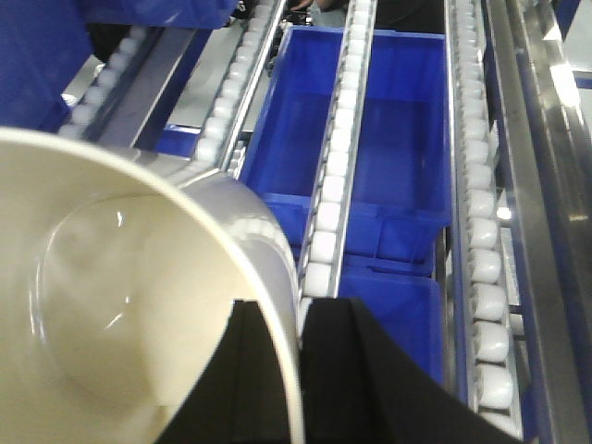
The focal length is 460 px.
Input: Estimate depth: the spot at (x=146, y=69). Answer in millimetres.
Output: 563 millimetres
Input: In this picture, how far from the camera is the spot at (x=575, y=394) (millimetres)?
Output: 333 millimetres
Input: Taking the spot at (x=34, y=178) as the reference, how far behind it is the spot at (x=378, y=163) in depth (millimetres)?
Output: 799 millimetres
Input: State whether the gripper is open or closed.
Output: The gripper is closed, with its two black fingers together.
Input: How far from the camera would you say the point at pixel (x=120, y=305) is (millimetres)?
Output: 167 millimetres
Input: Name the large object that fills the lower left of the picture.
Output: It is a cream-coloured cup.
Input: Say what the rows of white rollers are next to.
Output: The rows of white rollers are next to blue bins.
